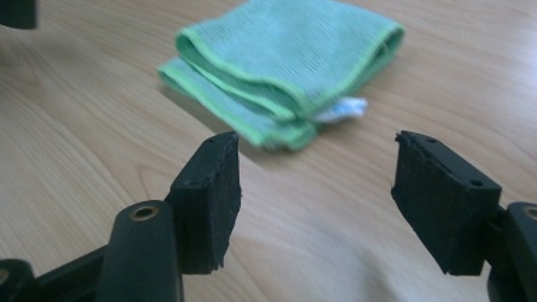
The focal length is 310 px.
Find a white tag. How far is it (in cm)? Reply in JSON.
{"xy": [349, 108], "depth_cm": 17.3}
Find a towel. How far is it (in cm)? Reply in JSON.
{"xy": [288, 54], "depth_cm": 20.3}
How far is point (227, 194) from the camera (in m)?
0.080
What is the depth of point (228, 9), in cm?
29.8
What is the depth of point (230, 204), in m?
0.082
